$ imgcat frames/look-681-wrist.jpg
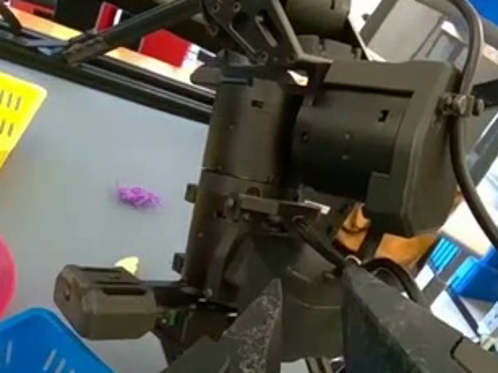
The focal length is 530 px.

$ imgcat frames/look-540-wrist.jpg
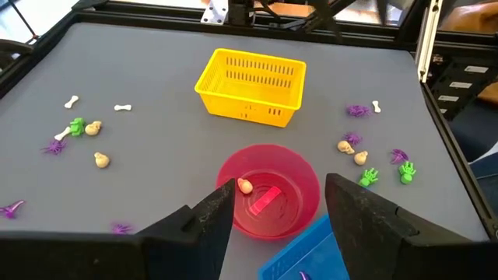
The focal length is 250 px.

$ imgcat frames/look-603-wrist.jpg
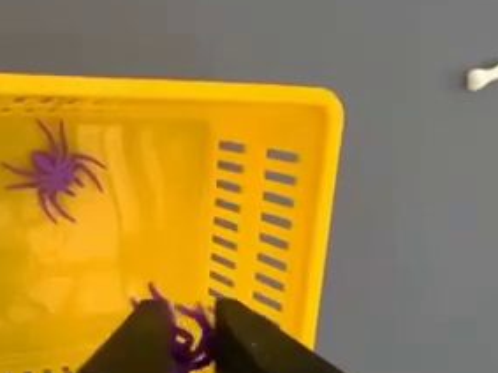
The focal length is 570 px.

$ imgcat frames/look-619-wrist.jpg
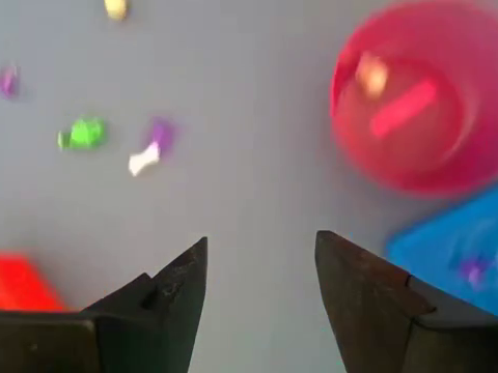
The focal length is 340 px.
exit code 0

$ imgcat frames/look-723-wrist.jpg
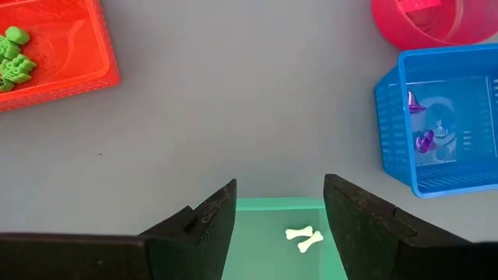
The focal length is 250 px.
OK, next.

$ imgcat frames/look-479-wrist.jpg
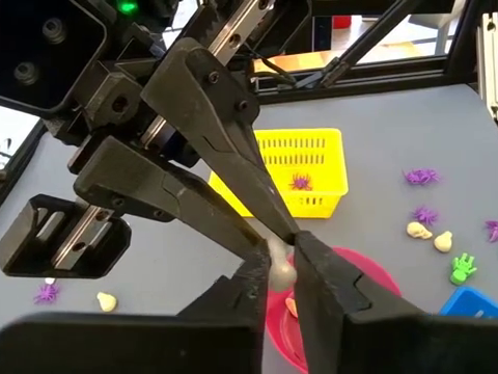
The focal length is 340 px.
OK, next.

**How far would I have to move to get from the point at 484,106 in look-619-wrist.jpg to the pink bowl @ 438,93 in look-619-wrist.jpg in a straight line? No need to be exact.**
29 mm

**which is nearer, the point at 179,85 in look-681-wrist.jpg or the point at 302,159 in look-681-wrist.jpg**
the point at 302,159 in look-681-wrist.jpg

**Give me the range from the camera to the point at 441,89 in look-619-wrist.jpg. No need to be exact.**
246 mm

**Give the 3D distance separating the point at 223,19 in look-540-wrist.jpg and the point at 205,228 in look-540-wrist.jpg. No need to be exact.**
582 mm

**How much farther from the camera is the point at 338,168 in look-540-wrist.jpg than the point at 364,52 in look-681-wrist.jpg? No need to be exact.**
73 mm

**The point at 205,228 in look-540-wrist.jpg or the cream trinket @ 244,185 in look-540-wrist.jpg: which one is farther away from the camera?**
the cream trinket @ 244,185 in look-540-wrist.jpg

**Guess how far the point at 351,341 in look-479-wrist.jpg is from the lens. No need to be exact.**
52 mm

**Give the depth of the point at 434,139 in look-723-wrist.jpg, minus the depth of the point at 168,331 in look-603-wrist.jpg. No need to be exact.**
161 mm

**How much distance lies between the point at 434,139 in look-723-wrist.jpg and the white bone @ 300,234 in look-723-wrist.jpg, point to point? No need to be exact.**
163 mm

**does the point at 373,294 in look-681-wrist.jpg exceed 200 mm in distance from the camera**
no

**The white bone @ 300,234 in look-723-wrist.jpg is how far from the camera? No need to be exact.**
233 mm

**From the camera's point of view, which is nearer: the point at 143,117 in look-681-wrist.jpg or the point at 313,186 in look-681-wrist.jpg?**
the point at 313,186 in look-681-wrist.jpg

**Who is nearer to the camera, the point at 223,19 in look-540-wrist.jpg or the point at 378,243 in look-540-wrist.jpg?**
the point at 378,243 in look-540-wrist.jpg

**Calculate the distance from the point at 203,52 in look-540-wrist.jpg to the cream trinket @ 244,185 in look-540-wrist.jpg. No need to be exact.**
319 mm

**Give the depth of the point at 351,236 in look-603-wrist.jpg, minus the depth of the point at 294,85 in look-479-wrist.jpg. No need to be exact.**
-321 mm

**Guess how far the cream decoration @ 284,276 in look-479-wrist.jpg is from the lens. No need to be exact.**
92 mm

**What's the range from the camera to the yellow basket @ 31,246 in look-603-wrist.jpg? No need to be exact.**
188 mm

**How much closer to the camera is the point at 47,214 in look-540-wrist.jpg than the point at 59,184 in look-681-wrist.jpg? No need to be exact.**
151 mm

